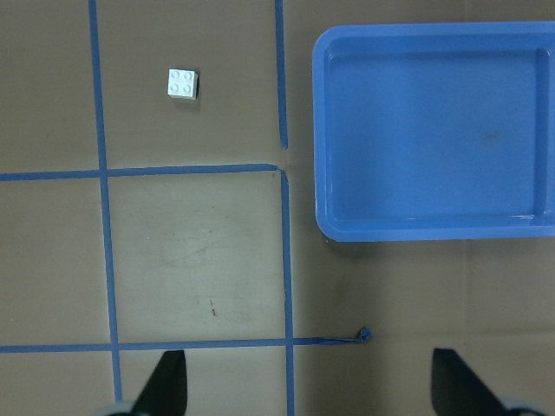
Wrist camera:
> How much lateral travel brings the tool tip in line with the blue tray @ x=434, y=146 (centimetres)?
19.1 to the right
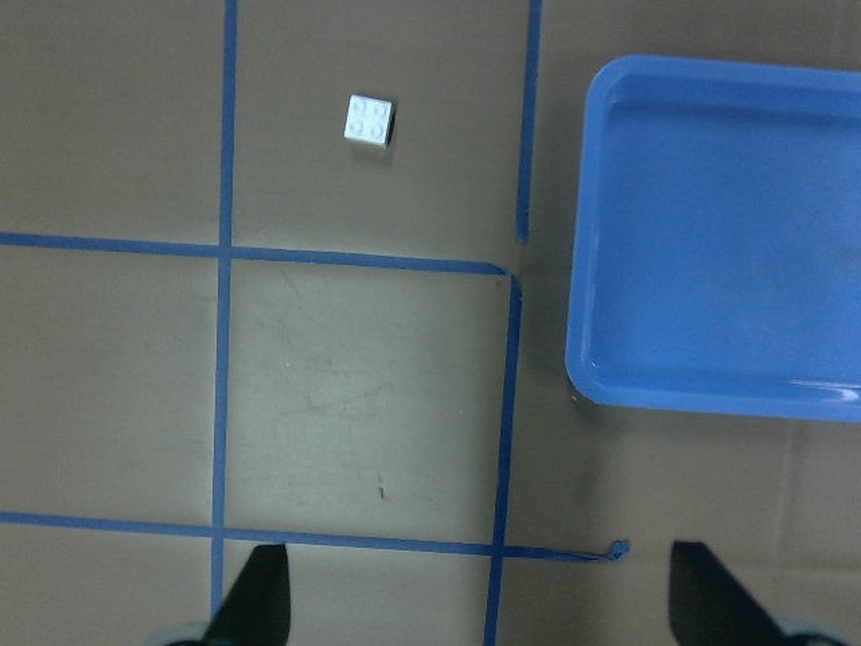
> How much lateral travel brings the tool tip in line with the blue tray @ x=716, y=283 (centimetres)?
21.6 to the right
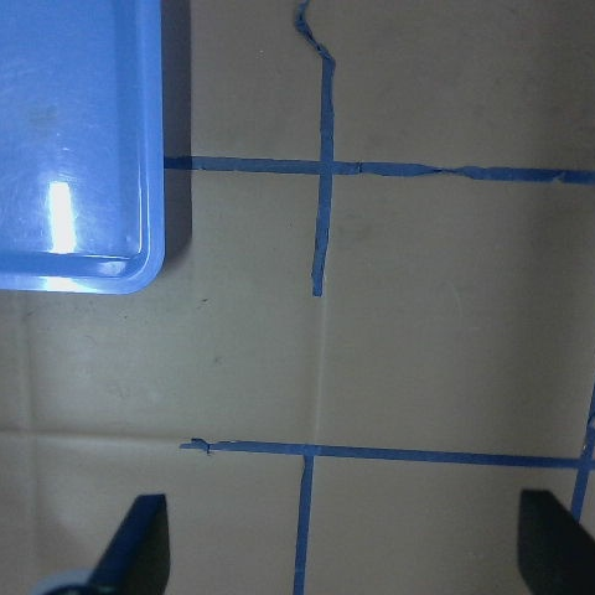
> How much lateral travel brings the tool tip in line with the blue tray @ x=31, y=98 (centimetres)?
21.5 to the left
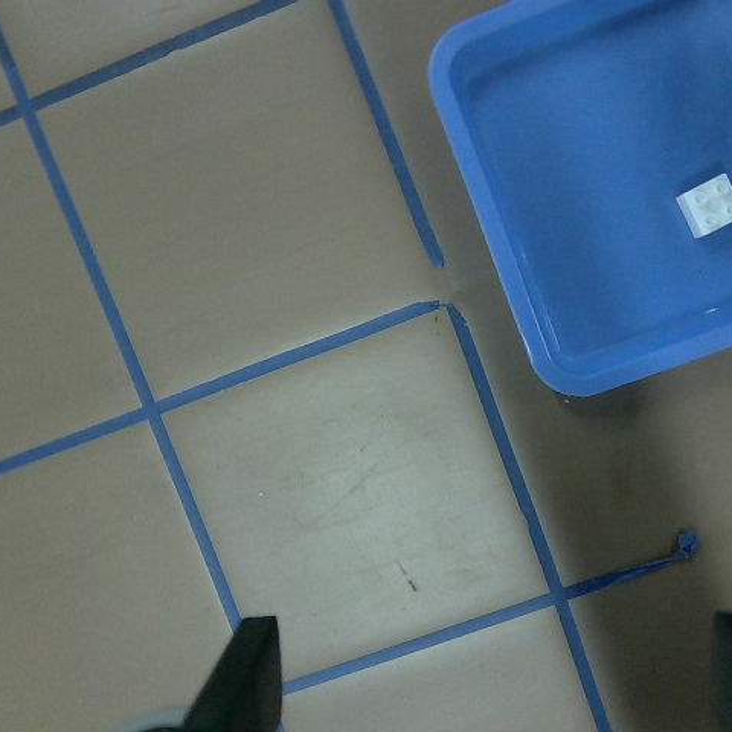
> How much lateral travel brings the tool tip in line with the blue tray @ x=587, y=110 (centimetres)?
8.9 to the right
